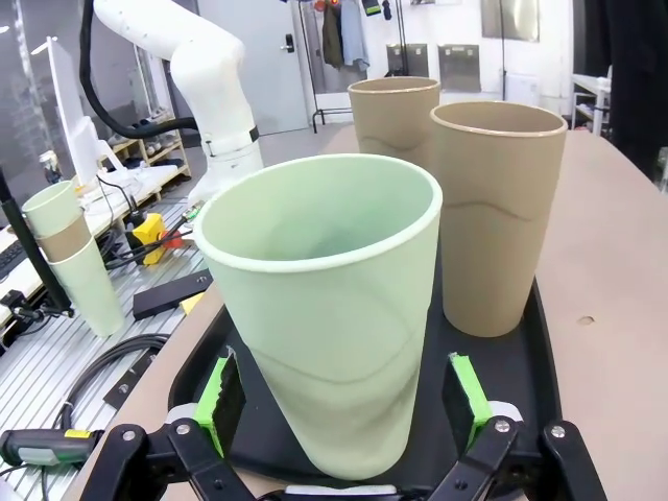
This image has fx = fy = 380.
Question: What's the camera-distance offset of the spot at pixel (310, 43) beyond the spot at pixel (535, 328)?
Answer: 325.3 cm.

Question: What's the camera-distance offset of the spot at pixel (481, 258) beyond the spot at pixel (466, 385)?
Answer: 11.3 cm.

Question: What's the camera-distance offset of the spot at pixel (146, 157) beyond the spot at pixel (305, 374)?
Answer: 263.7 cm.

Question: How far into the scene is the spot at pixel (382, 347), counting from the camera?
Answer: 12.3 cm.

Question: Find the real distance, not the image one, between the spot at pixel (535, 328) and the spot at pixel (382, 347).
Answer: 18.9 cm.

